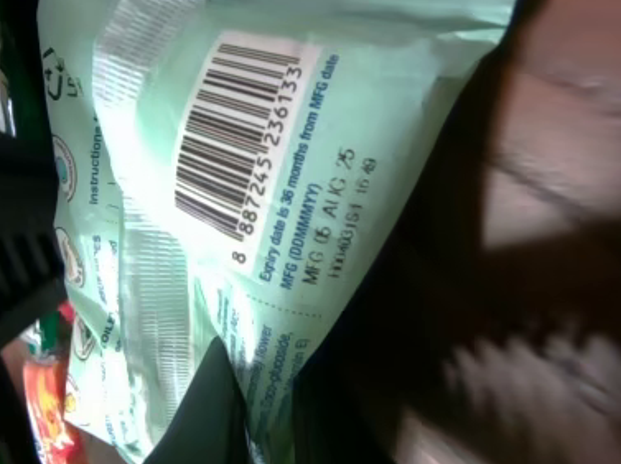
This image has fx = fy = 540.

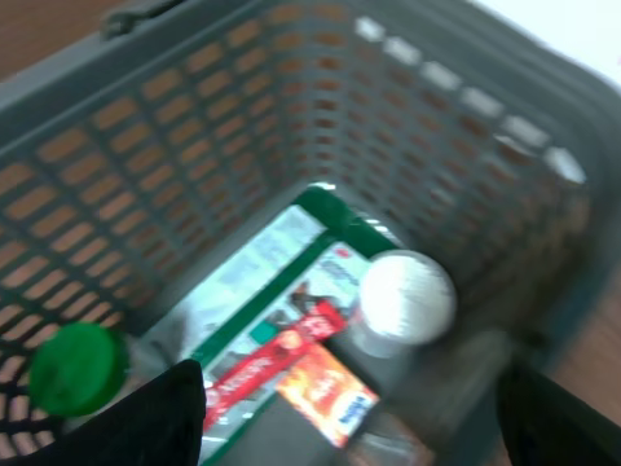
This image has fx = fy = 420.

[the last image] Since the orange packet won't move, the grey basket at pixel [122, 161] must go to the right in the image to meet it.
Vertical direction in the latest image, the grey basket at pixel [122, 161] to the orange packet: down.
